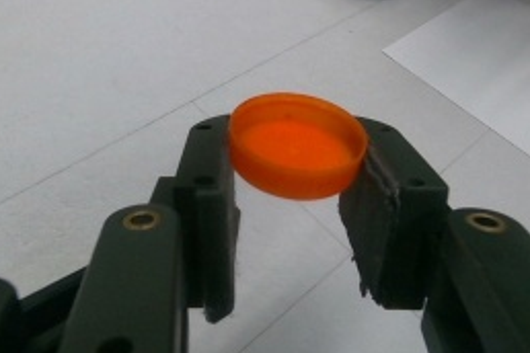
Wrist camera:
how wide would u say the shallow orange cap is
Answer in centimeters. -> My estimate is 3.0 cm.
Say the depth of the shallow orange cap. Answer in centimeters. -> Roughly 9.3 cm from the viewpoint.
